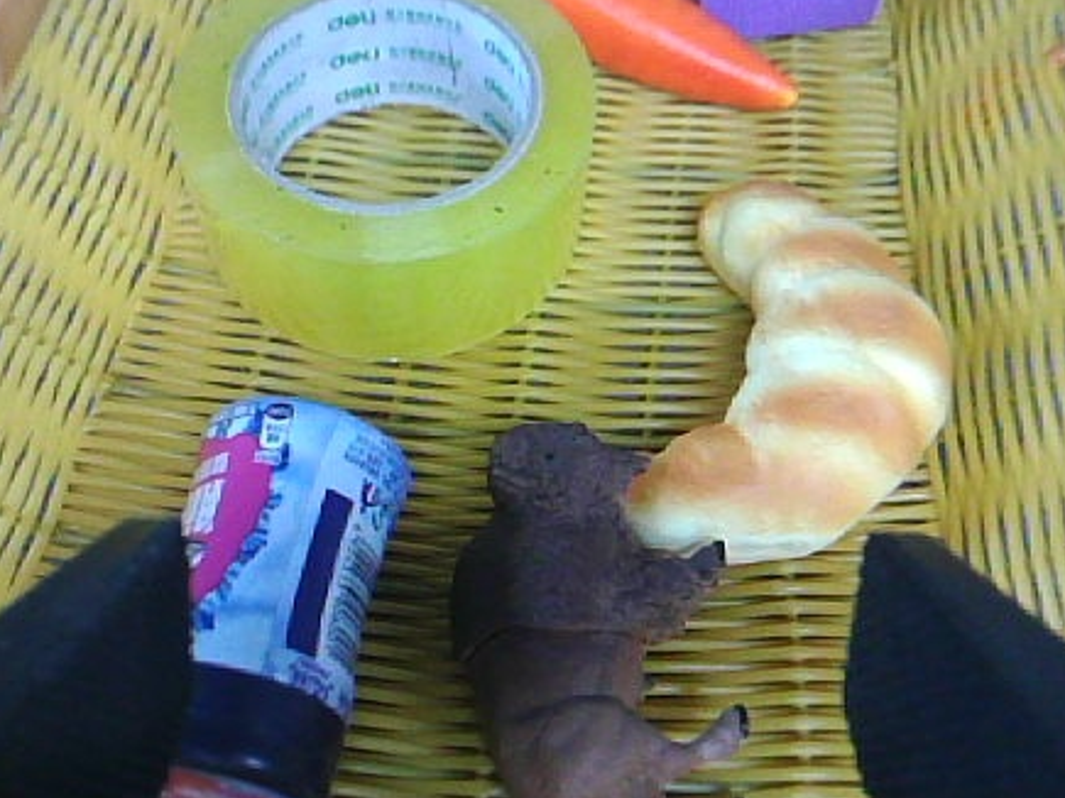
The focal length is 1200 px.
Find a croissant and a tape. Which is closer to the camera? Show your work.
Croissant: at (836, 410), depth ~ 27.6 cm
Tape: at (356, 28), depth ~ 34.4 cm
Depths: 27.6 < 34.4
Answer: croissant
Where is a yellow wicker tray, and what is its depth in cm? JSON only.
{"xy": [30, 348], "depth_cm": 29.2}
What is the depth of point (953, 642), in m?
0.095
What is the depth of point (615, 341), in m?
0.331
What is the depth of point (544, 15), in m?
0.331
